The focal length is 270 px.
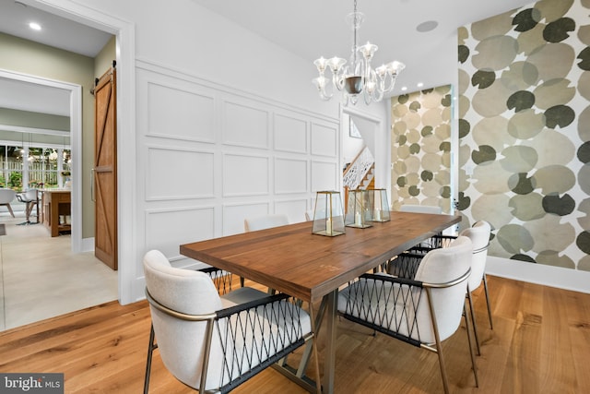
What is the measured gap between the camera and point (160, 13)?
2.53 m

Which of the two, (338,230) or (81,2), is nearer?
(338,230)

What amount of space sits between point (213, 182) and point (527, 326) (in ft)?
9.71

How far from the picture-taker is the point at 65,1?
2.04 m

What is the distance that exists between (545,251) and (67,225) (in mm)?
7264

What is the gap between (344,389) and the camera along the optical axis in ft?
4.44

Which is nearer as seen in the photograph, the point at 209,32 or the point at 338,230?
the point at 338,230

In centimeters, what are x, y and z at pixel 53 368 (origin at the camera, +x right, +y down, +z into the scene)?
(-134, 95, 151)

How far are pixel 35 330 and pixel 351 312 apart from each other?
2171 mm

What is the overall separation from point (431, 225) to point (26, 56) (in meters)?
5.10

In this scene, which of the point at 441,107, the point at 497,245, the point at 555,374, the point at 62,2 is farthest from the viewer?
the point at 441,107

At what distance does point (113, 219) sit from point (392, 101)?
5.39 m

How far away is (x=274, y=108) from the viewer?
3.61 meters

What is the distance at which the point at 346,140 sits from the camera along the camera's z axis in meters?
8.02

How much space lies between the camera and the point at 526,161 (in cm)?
292

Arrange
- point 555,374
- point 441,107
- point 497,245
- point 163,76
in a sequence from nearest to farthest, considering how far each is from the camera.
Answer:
point 555,374, point 163,76, point 497,245, point 441,107

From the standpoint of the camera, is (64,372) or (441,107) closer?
(64,372)

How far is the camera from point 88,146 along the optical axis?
404cm

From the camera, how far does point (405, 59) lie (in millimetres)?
4086

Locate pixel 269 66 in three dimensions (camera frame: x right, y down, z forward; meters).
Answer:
(-0.33, -1.69, 3.55)

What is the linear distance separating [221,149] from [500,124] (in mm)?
3129

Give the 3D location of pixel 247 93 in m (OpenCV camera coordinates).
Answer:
(-0.57, -1.23, 3.26)

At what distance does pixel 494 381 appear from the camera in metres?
1.41
